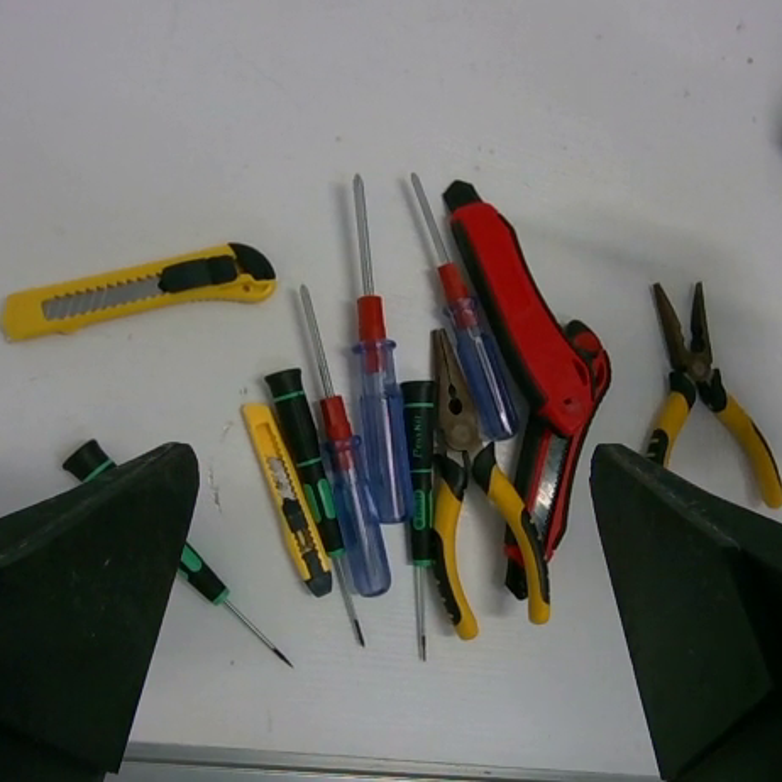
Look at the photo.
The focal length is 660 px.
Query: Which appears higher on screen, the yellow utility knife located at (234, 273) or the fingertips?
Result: The yellow utility knife located at (234, 273).
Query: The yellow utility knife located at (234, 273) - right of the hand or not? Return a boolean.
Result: False
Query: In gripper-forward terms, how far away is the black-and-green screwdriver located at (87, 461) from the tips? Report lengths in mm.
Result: About 78 mm.
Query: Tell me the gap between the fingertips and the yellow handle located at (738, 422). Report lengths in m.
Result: About 0.338 m.
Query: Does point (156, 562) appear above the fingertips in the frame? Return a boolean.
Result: False.
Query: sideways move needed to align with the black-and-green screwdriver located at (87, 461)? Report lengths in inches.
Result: Left: 5.6 in.
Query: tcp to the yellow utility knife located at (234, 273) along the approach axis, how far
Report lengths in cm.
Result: About 16.9 cm.
